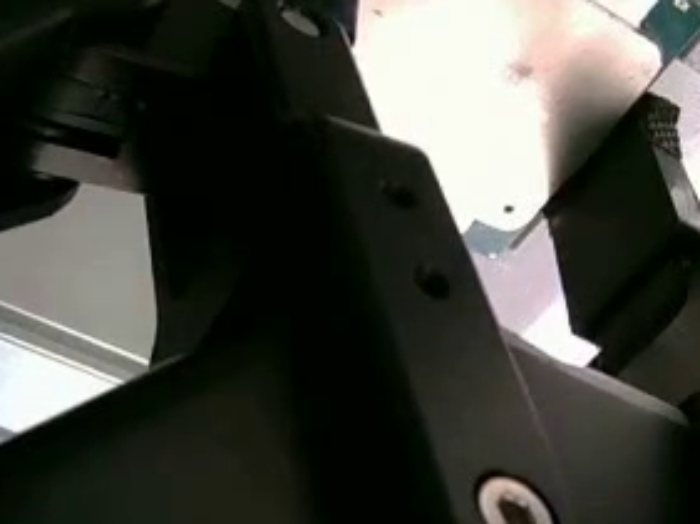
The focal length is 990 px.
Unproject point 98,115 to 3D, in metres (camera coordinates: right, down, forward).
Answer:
(-0.028, -0.017, 0.114)

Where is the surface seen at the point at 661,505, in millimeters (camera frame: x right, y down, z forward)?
(29, 23, 91)

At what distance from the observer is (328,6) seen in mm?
133

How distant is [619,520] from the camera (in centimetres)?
8.6

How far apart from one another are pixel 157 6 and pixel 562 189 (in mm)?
79

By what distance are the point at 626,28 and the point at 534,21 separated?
0.014 metres

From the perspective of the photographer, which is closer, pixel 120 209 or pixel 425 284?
pixel 425 284

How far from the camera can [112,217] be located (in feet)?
0.642

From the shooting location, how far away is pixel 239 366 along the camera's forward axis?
8.2 centimetres

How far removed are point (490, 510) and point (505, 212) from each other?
10.2 centimetres

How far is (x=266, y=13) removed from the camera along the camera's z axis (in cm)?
11.8

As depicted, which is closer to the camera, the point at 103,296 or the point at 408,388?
the point at 408,388

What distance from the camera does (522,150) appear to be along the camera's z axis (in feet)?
0.518

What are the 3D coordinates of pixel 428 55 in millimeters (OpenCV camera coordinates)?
(12, -31, 148)

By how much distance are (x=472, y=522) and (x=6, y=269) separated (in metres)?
0.163

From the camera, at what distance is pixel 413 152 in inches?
3.88

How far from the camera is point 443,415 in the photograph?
0.073 metres

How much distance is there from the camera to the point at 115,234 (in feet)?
0.653

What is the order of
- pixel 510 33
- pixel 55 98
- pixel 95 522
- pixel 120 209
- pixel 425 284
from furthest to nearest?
pixel 120 209
pixel 510 33
pixel 55 98
pixel 425 284
pixel 95 522

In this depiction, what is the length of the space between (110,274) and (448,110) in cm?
8.8

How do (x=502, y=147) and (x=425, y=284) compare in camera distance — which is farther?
(x=502, y=147)

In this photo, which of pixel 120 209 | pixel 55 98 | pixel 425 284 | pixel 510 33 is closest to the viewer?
pixel 425 284

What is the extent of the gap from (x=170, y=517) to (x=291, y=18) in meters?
0.070
